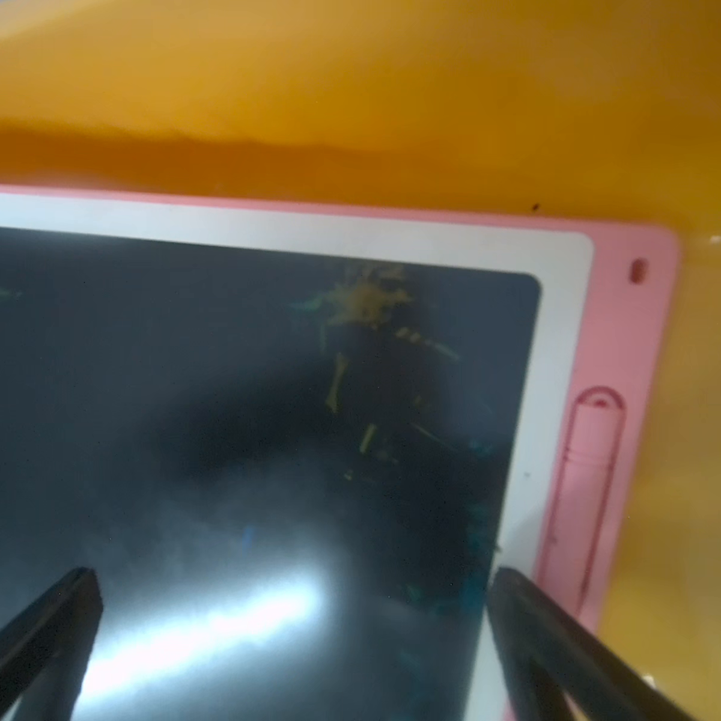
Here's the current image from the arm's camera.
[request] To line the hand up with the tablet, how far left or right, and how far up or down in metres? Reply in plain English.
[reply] That's 0.013 m left and 0.034 m up.
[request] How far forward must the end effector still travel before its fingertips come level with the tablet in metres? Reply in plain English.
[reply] Approx. 0.022 m.
